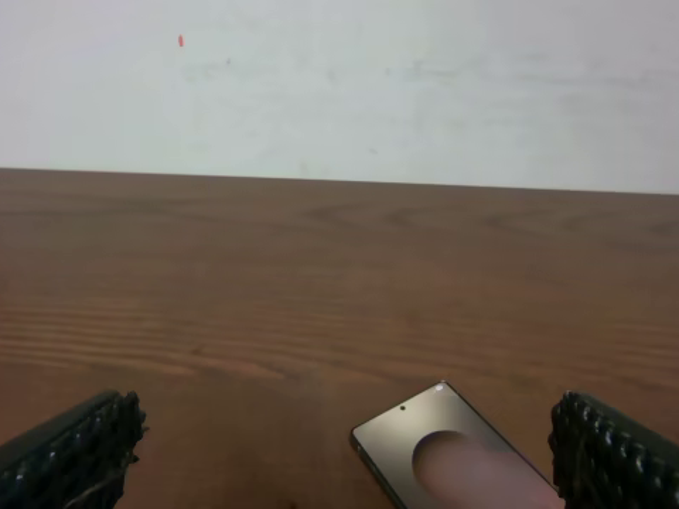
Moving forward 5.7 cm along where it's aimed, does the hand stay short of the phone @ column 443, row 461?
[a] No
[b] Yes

b

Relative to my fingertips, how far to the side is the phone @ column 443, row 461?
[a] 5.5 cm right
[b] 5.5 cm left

a

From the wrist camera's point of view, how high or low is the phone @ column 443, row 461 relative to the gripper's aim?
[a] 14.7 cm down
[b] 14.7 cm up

a

